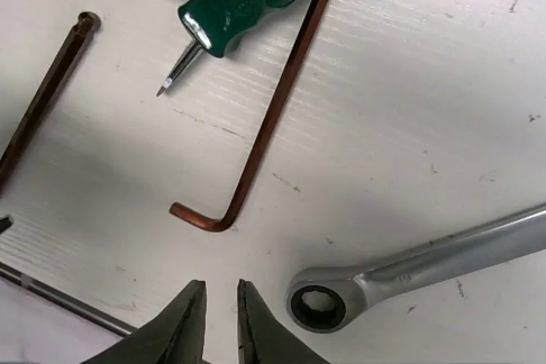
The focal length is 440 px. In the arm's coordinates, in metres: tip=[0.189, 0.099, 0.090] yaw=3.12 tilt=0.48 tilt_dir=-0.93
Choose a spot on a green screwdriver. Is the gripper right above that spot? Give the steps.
Green screwdriver: pixel (246, 5)
Where the gripper would land: (278, 197)
Error right in the image: about -0.009 m
Error up in the image: about 0.085 m
Image right, in the arm's axes = (cos(yaw), sin(yaw)) = (cos(3.12), sin(3.12)) = (-1.000, 0.022)
Image up, in the arm's axes = (-sin(yaw), cos(yaw)) = (-0.022, -1.000)
Move = error right * image right + error up * image up = -0.009 * (-1.000, 0.022) + 0.085 * (-0.022, -1.000) = (0.007, -0.085) m
New position = tip + move = (0.189, 0.099) + (0.007, -0.085) = (0.196, 0.014) m
Distance to move = sqrt(0.007^2 + (-0.085)^2) = 0.085 m
Lined up (within 0.02 m)? 0.085 >= 0.02, so no
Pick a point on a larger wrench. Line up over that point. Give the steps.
Larger wrench: pixel (464, 242)
Where the gripper would land: (278, 197)
Error right in the image: about 0.087 m
Error up in the image: about -0.008 m
Image right, in the arm's axes = (cos(yaw), sin(yaw)) = (cos(3.12), sin(3.12)) = (-1.000, 0.022)
Image up, in the arm's axes = (-sin(yaw), cos(yaw)) = (-0.022, -1.000)
Move = error right * image right + error up * image up = 0.087 * (-1.000, 0.022) + (-0.008) * (-0.022, -1.000) = (-0.087, 0.010) m
New position = tip + move = (0.189, 0.099) + (-0.087, 0.010) = (0.102, 0.109) m
Distance to move = sqrt((-0.087)^2 + 0.010^2) = 0.088 m
Lined up before moving (within 0.02 m)? 0.088 >= 0.02, so no
